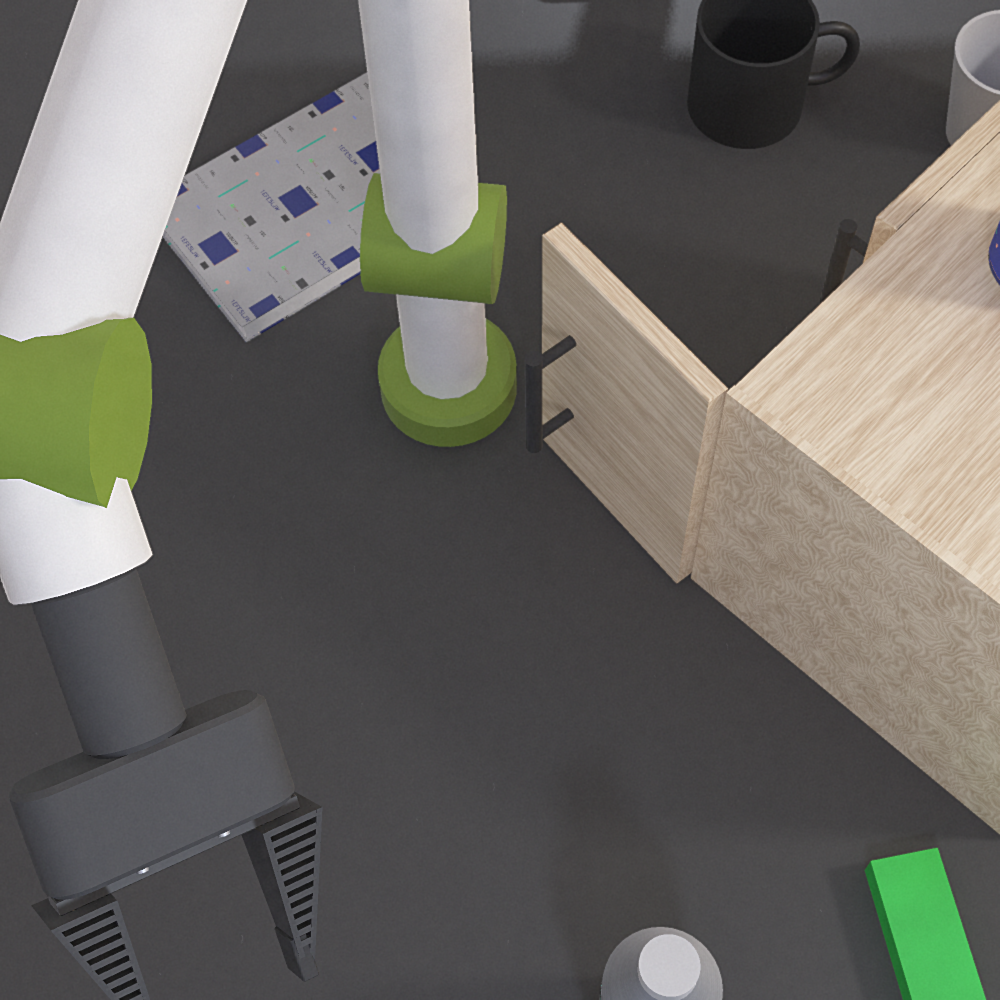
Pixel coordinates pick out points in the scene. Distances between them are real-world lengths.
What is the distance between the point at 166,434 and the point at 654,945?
53.4 cm

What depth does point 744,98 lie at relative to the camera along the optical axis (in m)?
1.218

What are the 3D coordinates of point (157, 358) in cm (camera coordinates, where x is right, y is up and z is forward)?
(-24.5, 10.1, 119.2)

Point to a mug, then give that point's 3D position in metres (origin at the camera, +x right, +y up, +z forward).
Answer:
(754, 90), at (0.185, 0.297, 1.209)

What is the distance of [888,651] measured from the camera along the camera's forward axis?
96.2 cm

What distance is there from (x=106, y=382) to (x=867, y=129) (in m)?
0.831

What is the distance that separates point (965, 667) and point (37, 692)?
0.580m

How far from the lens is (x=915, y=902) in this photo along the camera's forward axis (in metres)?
0.982

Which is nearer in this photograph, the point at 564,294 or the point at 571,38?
the point at 564,294

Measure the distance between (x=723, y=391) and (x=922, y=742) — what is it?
10.78 inches

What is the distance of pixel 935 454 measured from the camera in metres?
0.873

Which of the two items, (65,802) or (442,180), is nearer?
(65,802)

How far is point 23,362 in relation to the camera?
23.27 inches

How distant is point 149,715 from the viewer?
0.630m

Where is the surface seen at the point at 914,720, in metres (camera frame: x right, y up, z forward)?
(0.249, -0.132, 0.999)

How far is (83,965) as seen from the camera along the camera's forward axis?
2.053 feet

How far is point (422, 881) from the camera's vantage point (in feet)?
3.330
